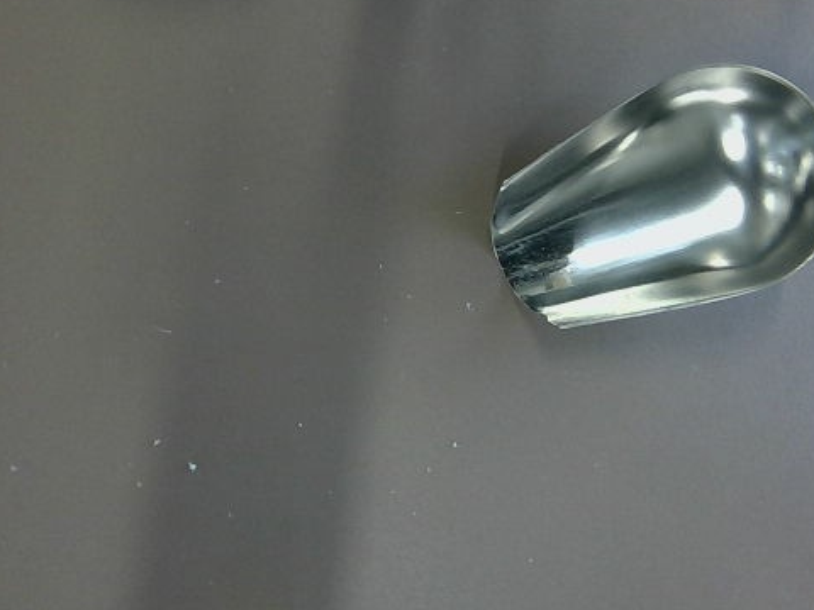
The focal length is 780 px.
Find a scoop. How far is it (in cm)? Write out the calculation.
Location: (669, 214)
Opposite edges: (723, 67), (783, 277)
Span in the image = √((783 - 723)² + (277 - 67)²) = 218 px
Real span ≈ 9.1 cm
Distance from the camera = focal length · real span / span in the image = 780 · 9.1 / 218 = 32.6 cm
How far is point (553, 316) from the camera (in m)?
0.350
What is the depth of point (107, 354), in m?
0.353
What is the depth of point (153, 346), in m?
0.354
